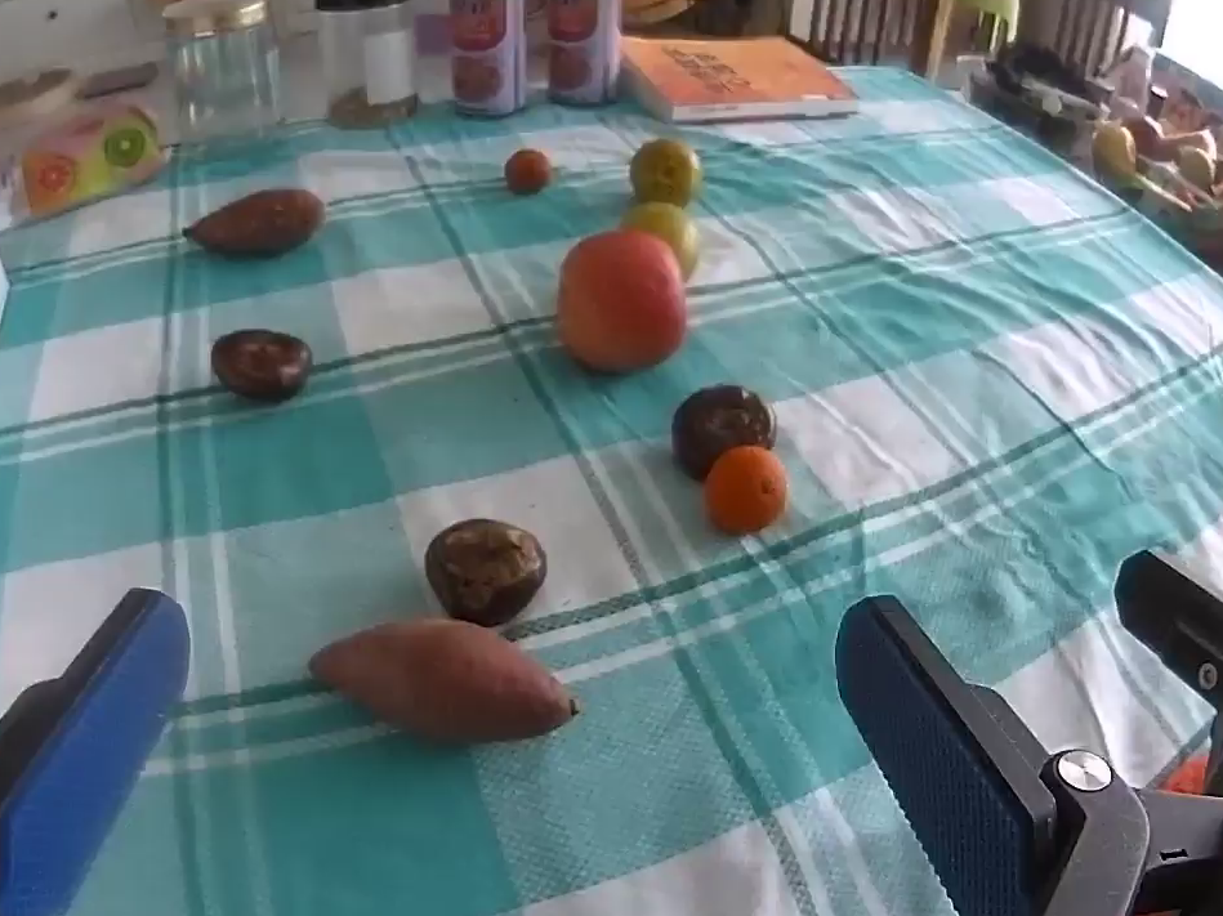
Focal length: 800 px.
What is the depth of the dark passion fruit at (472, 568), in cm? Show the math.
Physical size ≈ 4.3 cm
Edge pixels: (424, 556), (541, 587)
Size in pixels = √((541 − 424)² + (587 − 556)²) = 121 px
Depth = focal length × physical size / size in pixels = 800 × 4.3 / 121 = 28.4 cm
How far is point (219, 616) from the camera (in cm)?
28.0
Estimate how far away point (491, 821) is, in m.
0.22
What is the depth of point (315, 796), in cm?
22.6
